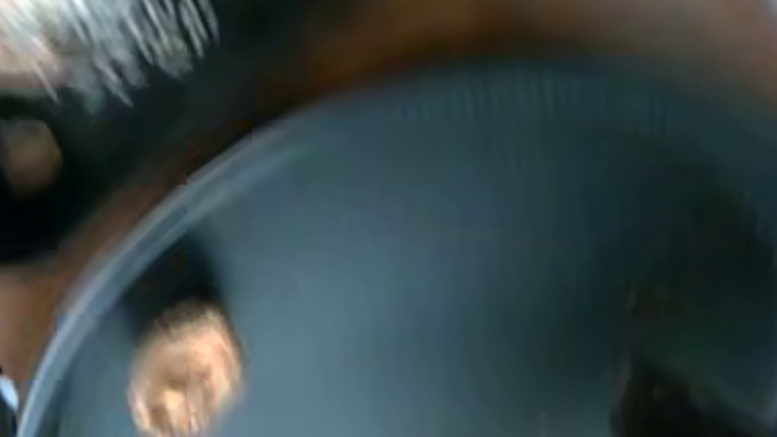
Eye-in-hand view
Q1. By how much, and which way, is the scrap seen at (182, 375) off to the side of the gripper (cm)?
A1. 4.9 cm left

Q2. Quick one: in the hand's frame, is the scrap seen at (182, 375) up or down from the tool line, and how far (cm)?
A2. 10.0 cm down

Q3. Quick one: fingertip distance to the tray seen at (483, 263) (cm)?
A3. About 17.1 cm

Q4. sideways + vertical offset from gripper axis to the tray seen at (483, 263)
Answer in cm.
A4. 6.3 cm right / 7.5 cm down

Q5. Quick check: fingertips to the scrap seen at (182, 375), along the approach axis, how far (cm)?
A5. About 10.7 cm

